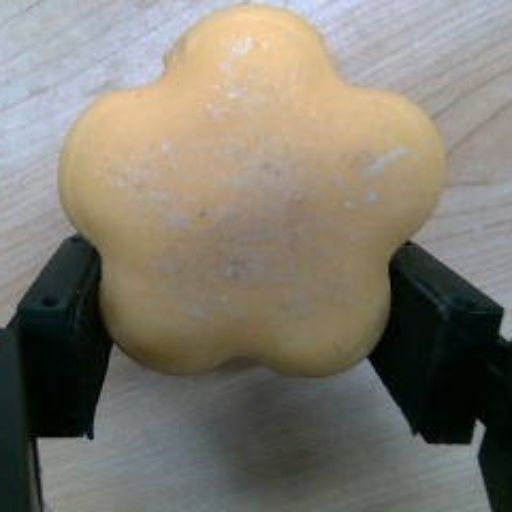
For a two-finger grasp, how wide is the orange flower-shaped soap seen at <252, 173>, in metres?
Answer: Roughly 0.059 m.
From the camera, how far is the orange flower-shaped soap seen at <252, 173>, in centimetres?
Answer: Roughly 6.8 cm.
